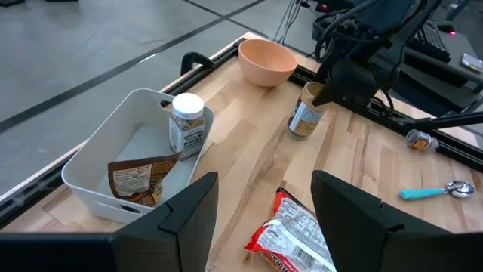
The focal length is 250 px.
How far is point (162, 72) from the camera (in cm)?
201.2
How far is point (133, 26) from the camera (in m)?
2.418
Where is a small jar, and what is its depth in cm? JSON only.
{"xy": [187, 124], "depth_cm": 35.5}
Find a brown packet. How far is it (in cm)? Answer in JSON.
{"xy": [139, 177], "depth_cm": 28.2}
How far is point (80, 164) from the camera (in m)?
0.298
